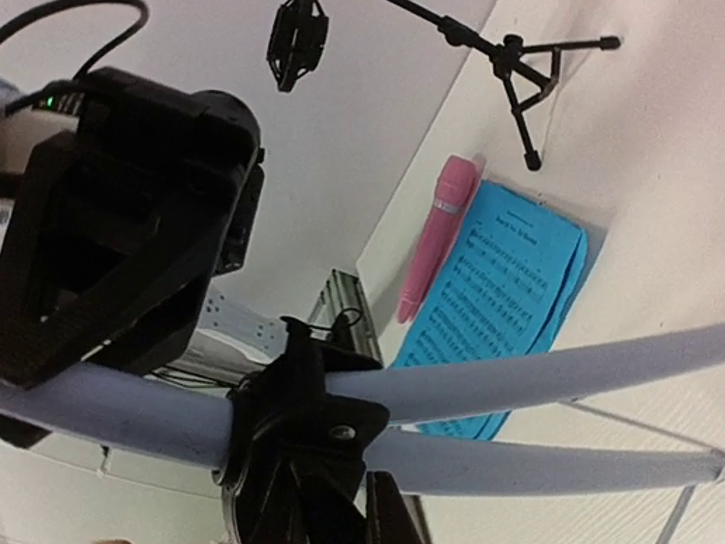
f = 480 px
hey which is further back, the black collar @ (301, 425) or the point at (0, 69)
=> point at (0, 69)
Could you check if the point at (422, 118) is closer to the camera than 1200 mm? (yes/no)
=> Yes
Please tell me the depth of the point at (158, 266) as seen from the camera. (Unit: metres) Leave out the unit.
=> 0.12
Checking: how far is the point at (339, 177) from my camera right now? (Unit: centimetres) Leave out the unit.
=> 81
